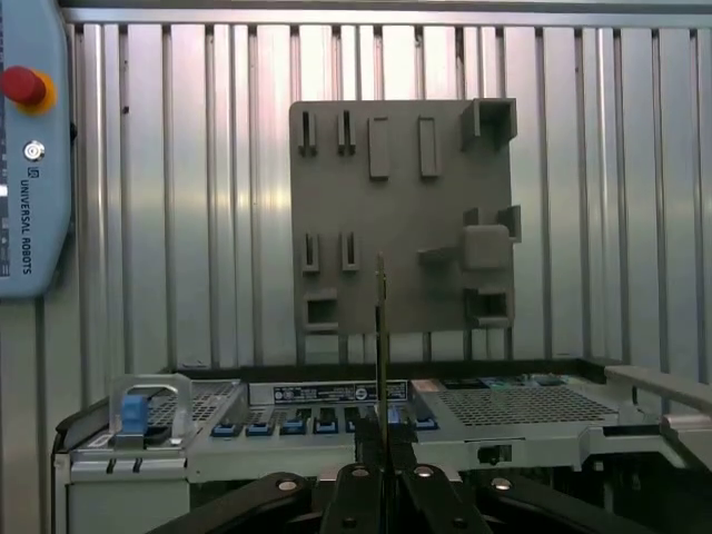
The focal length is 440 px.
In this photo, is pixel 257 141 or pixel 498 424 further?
pixel 257 141

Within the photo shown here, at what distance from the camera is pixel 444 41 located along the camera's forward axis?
1.387ft

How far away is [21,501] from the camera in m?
0.398

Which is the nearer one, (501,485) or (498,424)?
(501,485)

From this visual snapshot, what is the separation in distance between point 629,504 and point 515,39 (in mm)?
440

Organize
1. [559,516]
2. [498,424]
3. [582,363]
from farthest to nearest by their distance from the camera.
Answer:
[582,363] > [498,424] > [559,516]

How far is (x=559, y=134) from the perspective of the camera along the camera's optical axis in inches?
16.83

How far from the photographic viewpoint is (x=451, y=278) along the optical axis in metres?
0.413

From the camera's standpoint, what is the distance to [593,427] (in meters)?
0.269

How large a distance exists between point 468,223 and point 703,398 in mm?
212

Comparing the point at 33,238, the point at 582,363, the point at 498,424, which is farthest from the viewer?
the point at 582,363

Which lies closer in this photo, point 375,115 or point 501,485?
point 501,485

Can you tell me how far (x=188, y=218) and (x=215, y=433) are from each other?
219 mm

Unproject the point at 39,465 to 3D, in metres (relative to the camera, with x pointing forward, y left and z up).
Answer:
(0.399, 0.288, -0.176)

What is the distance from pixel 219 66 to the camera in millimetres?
412

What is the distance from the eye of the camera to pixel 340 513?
92 mm

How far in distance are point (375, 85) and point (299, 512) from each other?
39.5 cm

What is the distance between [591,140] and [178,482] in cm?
45.2

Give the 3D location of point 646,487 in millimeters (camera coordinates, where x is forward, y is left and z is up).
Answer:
(354, -238, -174)

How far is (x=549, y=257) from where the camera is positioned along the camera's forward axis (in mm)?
426

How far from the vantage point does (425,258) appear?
0.397m

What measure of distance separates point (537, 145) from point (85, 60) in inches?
17.15

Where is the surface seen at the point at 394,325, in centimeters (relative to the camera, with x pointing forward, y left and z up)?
(41.1, -3.7, -4.8)
